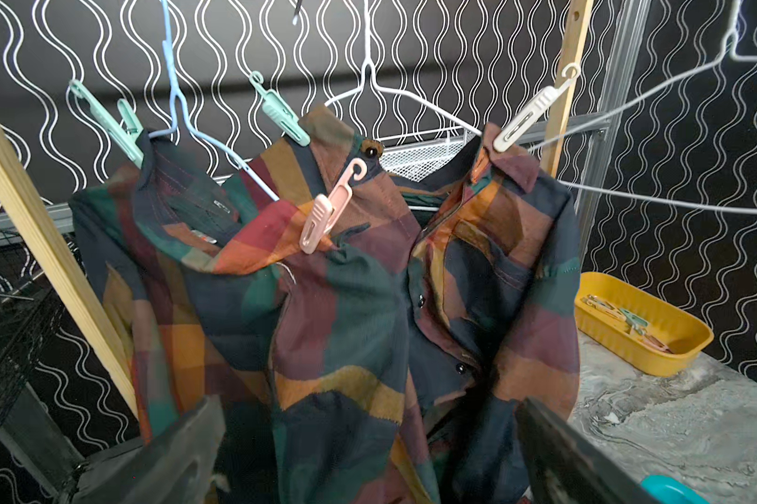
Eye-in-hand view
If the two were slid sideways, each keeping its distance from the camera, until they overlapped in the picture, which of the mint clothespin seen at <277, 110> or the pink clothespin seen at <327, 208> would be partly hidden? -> the mint clothespin
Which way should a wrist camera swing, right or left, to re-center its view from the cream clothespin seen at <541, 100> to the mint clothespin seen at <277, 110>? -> left
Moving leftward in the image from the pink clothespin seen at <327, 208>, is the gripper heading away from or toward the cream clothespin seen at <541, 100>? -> away from
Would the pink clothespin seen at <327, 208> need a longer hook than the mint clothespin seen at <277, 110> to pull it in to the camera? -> no
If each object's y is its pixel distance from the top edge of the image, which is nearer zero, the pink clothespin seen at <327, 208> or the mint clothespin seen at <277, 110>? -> the mint clothespin
